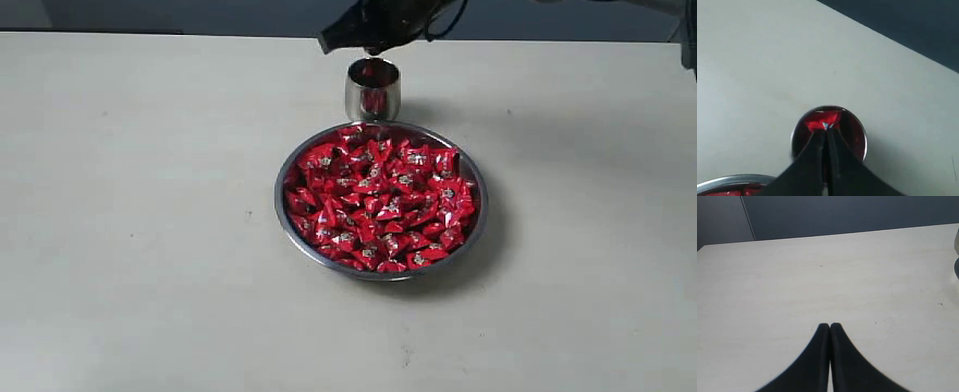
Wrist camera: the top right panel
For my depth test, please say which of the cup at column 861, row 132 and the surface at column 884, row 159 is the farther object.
That's the surface at column 884, row 159.
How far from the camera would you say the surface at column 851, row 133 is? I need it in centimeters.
That's 19cm.
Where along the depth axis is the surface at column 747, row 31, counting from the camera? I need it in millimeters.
297mm from the camera.
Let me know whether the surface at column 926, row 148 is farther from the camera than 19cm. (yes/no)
yes
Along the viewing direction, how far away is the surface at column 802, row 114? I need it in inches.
About 10in.
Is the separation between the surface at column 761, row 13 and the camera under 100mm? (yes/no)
no
